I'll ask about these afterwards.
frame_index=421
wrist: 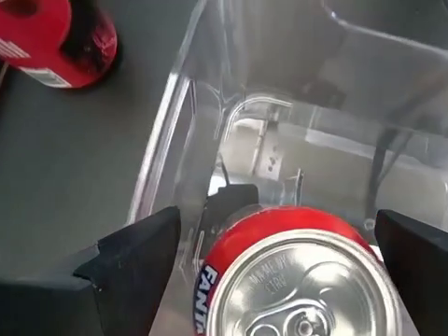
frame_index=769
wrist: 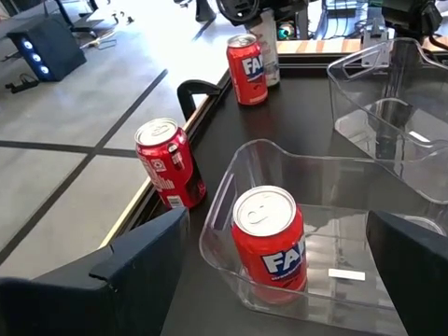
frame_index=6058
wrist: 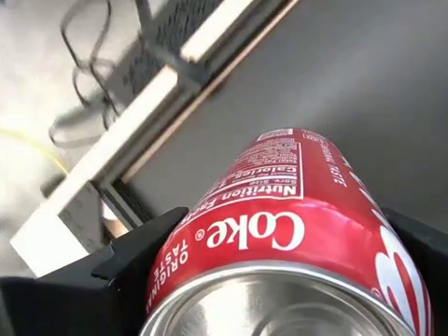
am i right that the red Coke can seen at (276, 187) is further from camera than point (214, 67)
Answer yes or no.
No
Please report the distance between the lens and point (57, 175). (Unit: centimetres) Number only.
145.5
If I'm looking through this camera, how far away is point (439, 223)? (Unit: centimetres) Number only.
24.2
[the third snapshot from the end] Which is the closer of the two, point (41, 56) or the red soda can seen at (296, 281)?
red soda can seen at (296, 281)
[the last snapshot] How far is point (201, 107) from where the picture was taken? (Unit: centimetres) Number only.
29.9
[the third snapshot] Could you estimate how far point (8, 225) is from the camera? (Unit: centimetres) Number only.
159.2
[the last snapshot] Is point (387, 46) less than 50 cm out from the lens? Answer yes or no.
Yes
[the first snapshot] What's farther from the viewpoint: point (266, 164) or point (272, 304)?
point (266, 164)
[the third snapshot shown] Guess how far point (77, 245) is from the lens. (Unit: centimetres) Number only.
36.5
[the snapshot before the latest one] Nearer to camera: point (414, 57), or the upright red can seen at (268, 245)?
upright red can seen at (268, 245)
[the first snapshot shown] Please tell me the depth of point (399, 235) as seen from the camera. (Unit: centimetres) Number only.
8.7
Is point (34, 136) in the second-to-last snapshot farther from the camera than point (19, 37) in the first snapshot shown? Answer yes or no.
Yes
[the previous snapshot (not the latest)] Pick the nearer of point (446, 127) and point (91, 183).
point (446, 127)
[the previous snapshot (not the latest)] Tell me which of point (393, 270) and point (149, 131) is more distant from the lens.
point (149, 131)
